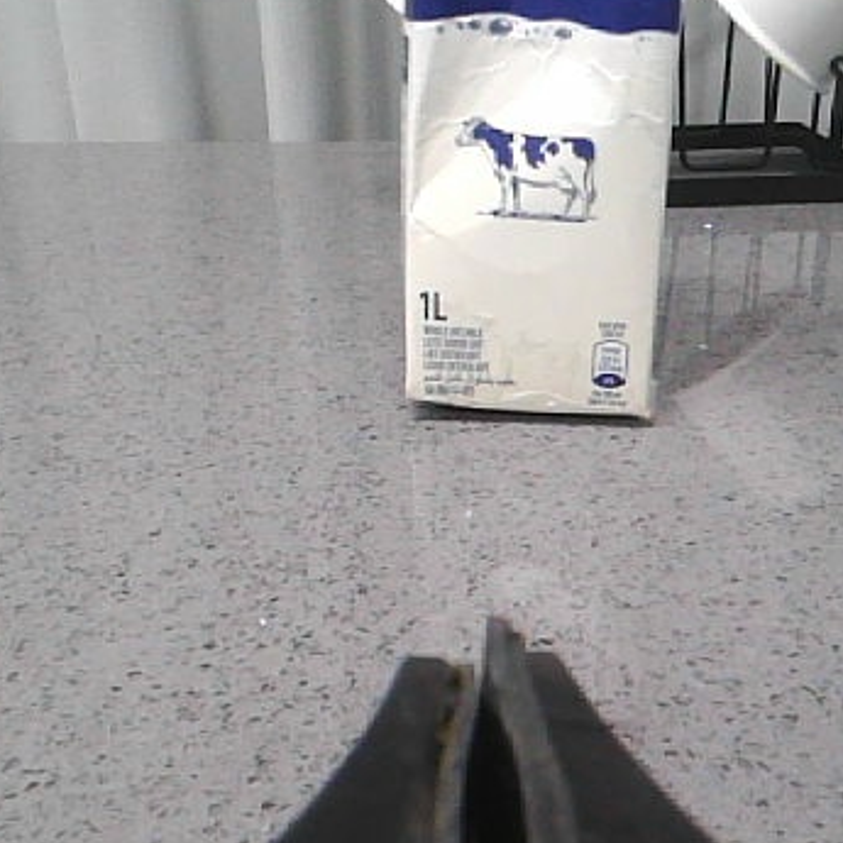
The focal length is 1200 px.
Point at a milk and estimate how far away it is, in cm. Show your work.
Position in the image: (541, 28)
Endpoints: (405, 163), (666, 171)
Span in pixels = √((666 − 405)² + (171 − 163)²) = 261 px
Real span ≈ 7.2 cm
Distance = focal length × real span / span in pixels = 1200 × 7.2 / 261 = 33.1 cm
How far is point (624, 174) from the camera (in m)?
0.325
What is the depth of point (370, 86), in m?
0.750
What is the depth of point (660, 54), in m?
0.311
